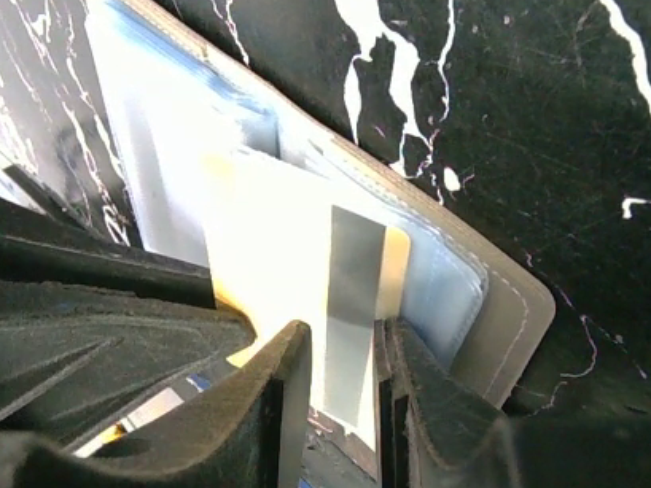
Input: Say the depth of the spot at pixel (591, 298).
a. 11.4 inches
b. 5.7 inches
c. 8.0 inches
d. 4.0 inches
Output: d
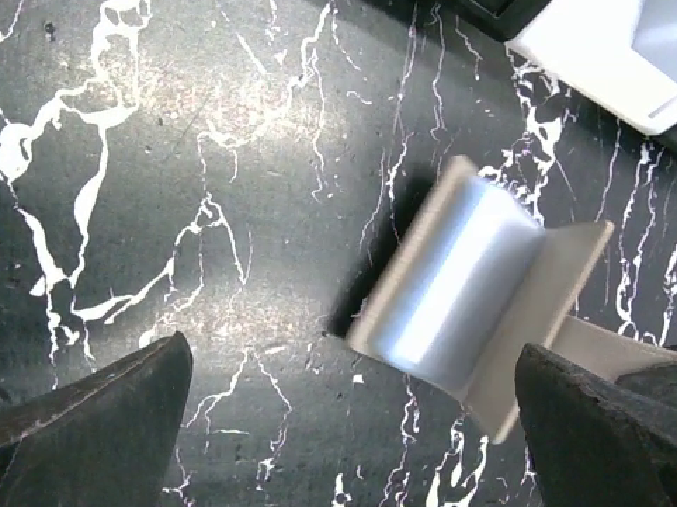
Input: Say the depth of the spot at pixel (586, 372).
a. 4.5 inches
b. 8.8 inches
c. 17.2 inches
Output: a
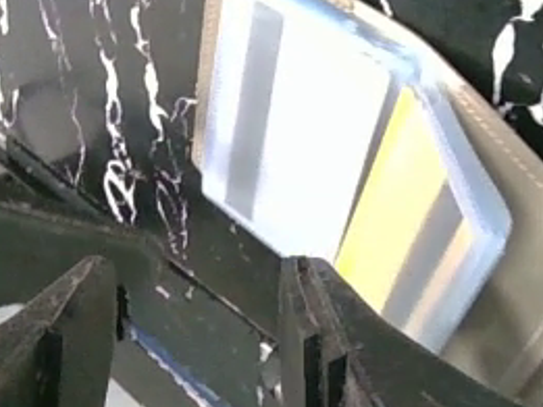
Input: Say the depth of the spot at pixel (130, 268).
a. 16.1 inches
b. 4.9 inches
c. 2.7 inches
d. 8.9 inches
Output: d
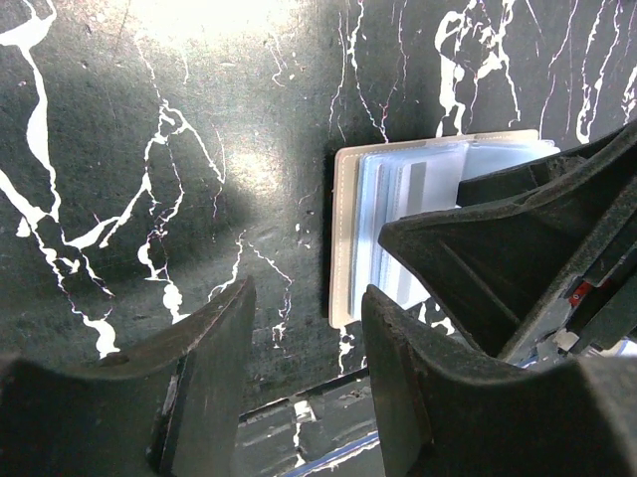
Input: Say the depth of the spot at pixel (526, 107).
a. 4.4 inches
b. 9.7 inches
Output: b
